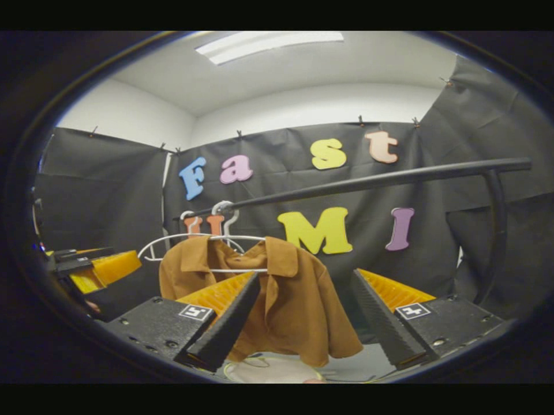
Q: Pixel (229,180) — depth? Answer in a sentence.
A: It's roughly 1.41 m from the lens.
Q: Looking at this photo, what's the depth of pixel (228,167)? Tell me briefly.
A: Close to 1.45 m.
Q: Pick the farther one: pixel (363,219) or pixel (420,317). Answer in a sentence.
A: The farther one is pixel (363,219).
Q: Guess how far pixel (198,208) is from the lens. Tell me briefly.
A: Roughly 1.52 m.
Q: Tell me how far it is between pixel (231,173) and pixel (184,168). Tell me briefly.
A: roughly 0.70 m
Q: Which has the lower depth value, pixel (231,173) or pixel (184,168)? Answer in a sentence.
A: Pixel (231,173) is in front.
